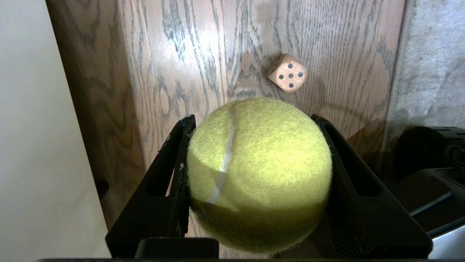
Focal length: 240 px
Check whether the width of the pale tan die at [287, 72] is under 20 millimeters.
No
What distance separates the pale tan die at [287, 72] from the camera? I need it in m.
0.369
